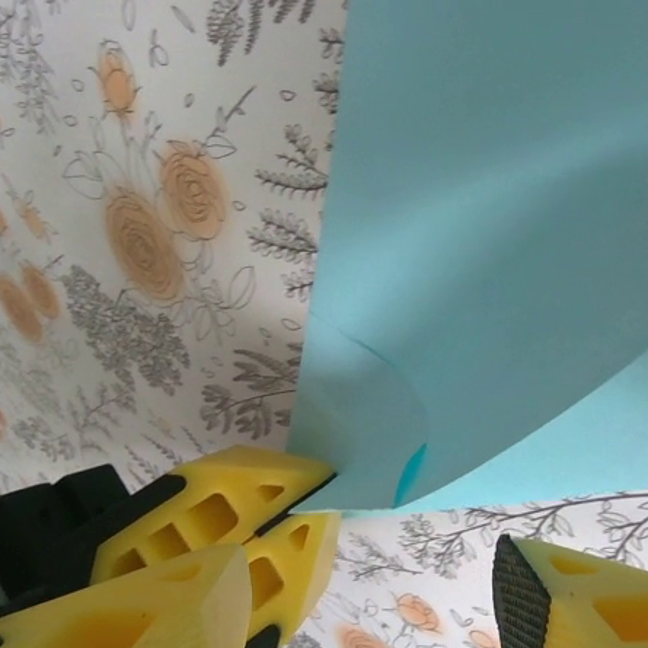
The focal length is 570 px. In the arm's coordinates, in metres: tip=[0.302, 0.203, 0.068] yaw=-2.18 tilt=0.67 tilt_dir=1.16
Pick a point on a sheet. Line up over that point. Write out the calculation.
Sheet: at (554, 219)
Where the gripper would land: (518, 401)
Error right in the picture ≈ 0.000 m
Error up in the picture ≈ 0.043 m
Picture right, in the arm's axes = (cos(yaw), sin(yaw)) = (cos(-2.18), sin(-2.18)) = (-0.572, -0.820)
Picture up, in the arm's axes = (-sin(yaw), cos(yaw)) = (0.820, -0.572)
Move = error right · picture right + error up · picture up = 0.000 · (-0.572, -0.820) + 0.043 · (0.820, -0.572) = (0.035, -0.025) m
Goal = tip + move = (0.302, 0.203) + (0.035, -0.025) = (0.337, 0.178) m
Distance to move = √(0.035² + (-0.025)²) = 0.043 m
Already lined up (within 0.02 m)? 0.043 ≥ 0.02, so no
